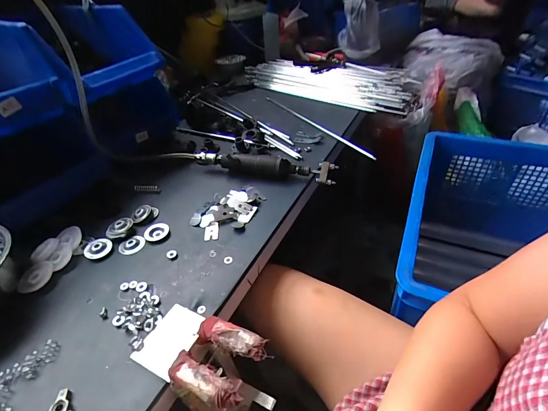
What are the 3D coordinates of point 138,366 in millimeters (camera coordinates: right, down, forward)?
(-147, 174, 327)

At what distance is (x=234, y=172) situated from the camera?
616 mm

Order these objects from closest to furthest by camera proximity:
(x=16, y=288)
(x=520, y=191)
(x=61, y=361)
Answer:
(x=61, y=361), (x=16, y=288), (x=520, y=191)

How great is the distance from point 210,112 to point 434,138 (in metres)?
0.60

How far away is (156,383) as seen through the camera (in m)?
0.31

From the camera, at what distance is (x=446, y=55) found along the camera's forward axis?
3.323 feet

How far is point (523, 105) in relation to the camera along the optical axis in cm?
106.4

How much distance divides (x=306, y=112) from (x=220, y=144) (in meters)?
0.32

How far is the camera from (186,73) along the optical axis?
94.4cm

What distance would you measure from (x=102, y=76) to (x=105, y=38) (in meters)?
0.20

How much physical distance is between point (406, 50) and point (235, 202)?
1021 millimetres

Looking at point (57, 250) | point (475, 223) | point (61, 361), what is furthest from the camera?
point (475, 223)

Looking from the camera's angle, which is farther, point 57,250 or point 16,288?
point 57,250

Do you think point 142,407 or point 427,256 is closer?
point 142,407

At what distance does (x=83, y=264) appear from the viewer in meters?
0.46

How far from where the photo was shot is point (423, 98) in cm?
89.3

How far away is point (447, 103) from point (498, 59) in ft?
0.70

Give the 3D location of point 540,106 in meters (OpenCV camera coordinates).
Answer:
(0.901, -0.334, 1.026)

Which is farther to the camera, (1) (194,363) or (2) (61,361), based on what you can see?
(2) (61,361)

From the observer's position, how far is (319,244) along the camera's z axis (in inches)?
34.93

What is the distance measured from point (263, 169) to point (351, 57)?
2.388 feet

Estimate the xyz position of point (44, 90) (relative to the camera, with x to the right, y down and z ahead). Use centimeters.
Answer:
(-36.1, -18.1, 47.6)

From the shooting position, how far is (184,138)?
2.645 ft
